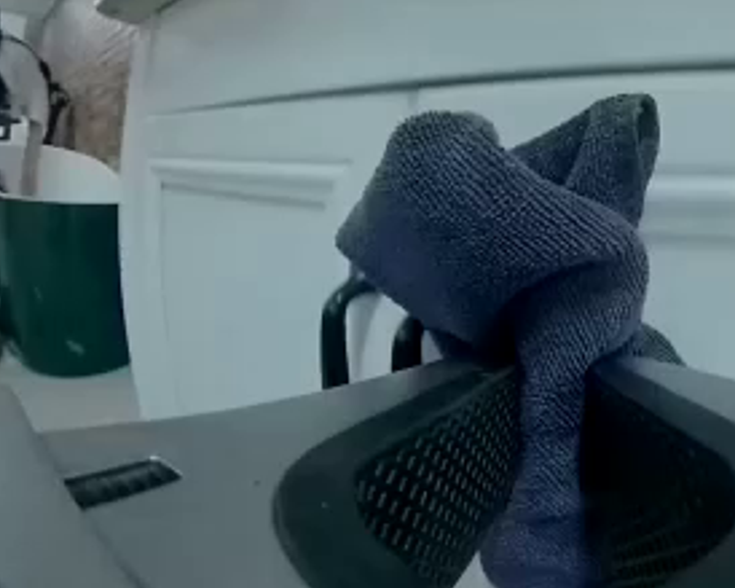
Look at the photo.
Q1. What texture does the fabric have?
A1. Fine ribbed texture

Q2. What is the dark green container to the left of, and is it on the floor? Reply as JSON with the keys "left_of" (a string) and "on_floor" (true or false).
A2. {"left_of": "white cabinet", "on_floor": true}

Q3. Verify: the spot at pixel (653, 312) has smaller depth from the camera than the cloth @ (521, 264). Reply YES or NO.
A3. NO

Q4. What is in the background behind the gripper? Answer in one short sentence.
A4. There are white panelled cabinet doors or drawers with black handles.

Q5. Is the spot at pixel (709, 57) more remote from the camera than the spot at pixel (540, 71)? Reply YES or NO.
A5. NO

